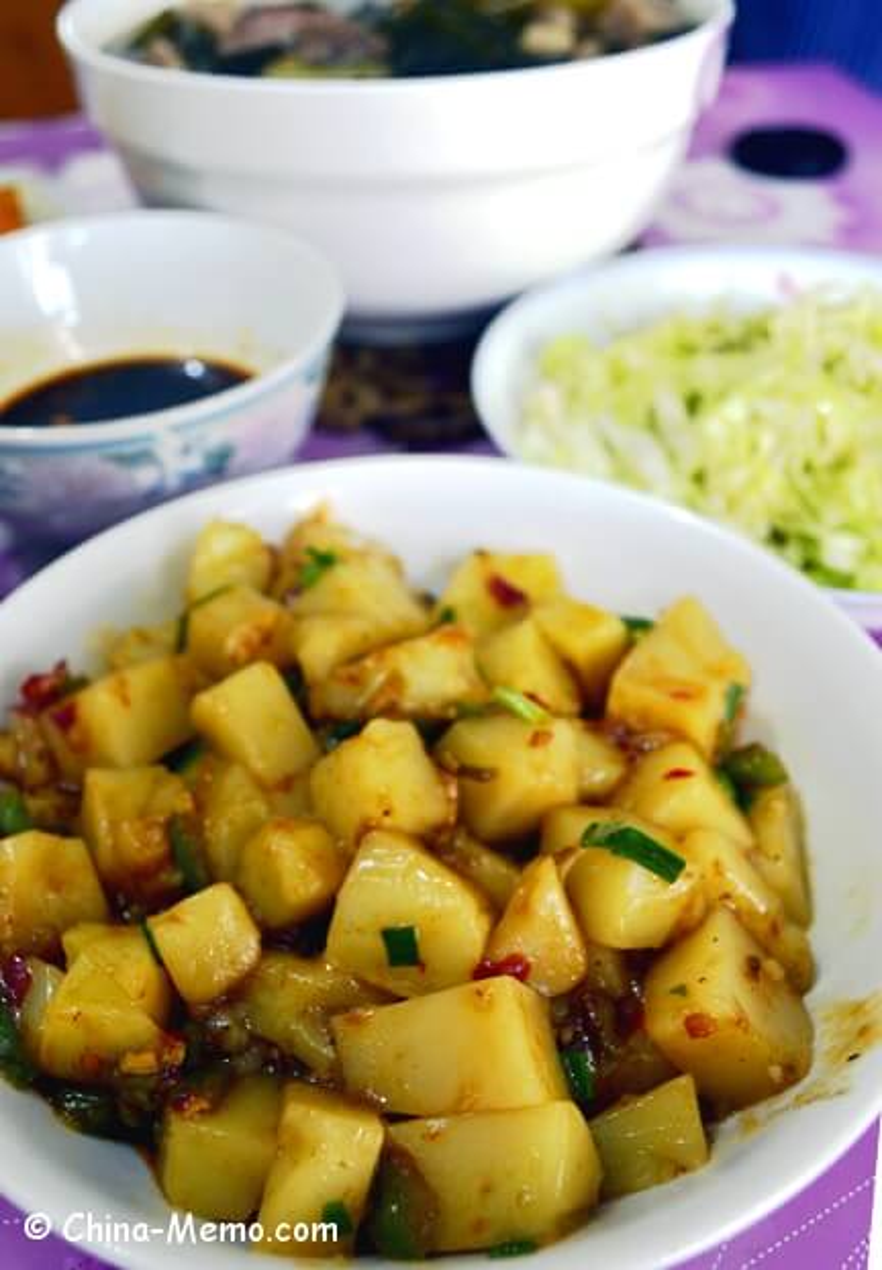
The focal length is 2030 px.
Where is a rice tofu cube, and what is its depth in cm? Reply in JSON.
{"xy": [454, 1050], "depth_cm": 28.5}
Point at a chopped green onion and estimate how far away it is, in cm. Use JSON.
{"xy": [635, 848], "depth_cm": 31.0}
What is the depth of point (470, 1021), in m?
0.28
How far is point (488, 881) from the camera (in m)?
0.32
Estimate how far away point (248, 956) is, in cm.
30.6
